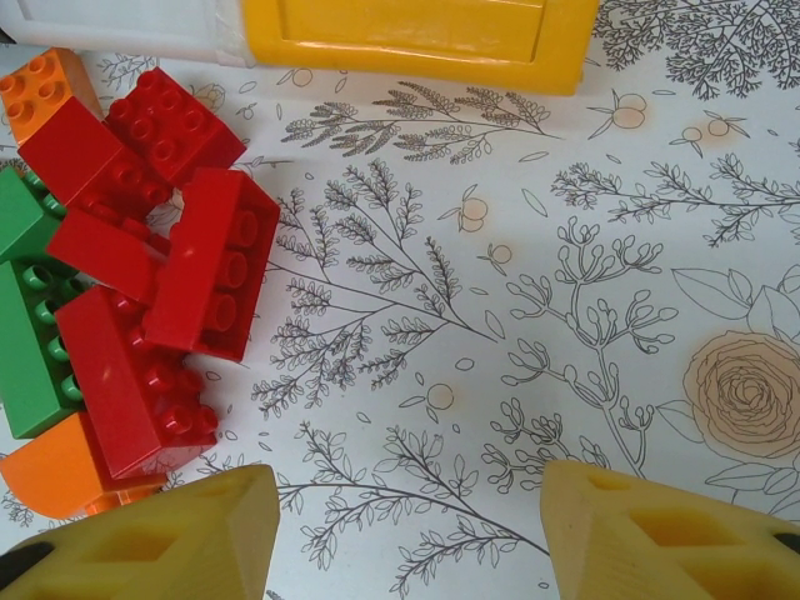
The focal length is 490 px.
Q1. which way does the orange lego at pixel column 38, row 88 move in the image to get to the small red lego at pixel column 148, row 418, up or down?
A1. down

Q2. Horizontally speaking, does the orange lego at pixel column 38, row 88 need to move left or right to be in the middle of the image?
A2. right

Q3. Which way in the image, up or down, should the robot move the green brick at pixel column 40, row 394 to put it at the orange lego at pixel column 38, row 88?
A3. up

Q4. Which direction must the small red lego at pixel column 148, row 418 be moved, horizontally, to be centred in the photograph?
A4. right

